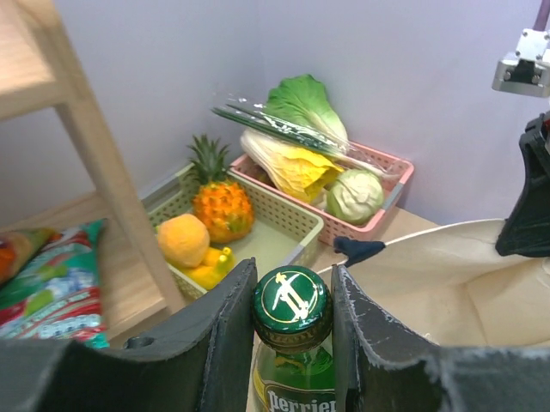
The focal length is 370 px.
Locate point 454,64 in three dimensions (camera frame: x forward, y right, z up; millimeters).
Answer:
(533, 272, 215)

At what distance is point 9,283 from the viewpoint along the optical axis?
34.2 centimetres

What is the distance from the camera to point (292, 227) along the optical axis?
2.137 feet

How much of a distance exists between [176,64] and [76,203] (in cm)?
29.0

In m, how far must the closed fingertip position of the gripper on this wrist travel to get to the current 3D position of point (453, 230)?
0.236

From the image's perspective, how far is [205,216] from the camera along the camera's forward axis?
2.014ft

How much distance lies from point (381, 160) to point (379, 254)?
43.2 cm

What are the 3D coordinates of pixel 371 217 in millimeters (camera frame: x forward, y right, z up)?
(592, 159, -19)

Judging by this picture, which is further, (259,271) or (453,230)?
(259,271)

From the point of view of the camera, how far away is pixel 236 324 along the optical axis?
8.5cm

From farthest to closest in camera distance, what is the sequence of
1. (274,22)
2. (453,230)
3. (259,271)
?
(274,22) > (259,271) > (453,230)

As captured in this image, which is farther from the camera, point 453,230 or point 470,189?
point 470,189

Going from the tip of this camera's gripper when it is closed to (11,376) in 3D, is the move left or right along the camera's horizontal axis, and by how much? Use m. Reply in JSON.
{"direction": "left", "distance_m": 0.031}

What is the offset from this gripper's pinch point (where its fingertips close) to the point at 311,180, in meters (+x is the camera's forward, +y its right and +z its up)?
(0.465, 0.054, 0.068)

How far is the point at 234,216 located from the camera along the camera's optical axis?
0.615 m

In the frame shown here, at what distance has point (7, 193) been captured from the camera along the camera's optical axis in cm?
51.4

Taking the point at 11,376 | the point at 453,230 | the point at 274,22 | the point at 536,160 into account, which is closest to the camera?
the point at 11,376

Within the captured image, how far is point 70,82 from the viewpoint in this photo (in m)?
0.212

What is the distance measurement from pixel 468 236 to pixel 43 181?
21.49 inches

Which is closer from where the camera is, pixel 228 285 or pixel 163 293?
pixel 228 285

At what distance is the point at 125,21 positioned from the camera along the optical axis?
53.4 cm

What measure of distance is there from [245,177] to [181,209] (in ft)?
0.476

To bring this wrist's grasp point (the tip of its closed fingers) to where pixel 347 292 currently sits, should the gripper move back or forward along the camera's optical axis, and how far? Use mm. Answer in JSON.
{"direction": "back", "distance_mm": 43}

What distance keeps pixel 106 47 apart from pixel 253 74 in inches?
12.06

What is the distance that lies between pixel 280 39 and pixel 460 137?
38.3cm

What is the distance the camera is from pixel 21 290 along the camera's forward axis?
0.331 metres

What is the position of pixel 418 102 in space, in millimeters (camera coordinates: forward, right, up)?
(606, 246, 176)
